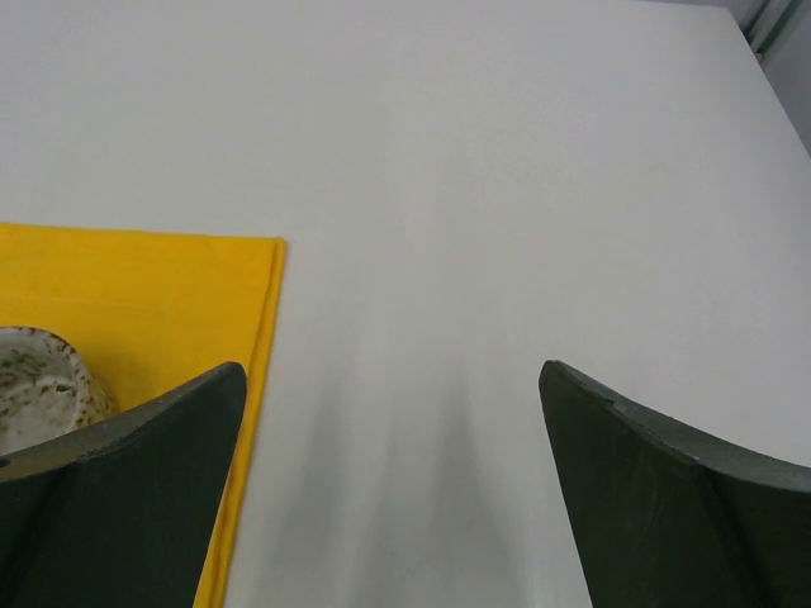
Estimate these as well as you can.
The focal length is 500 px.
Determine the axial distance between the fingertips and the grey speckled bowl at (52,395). around 28 mm
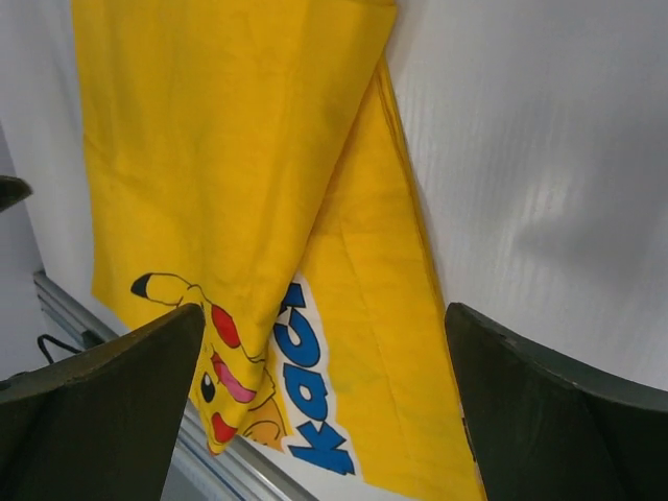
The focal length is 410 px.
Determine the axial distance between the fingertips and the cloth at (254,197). around 113 mm
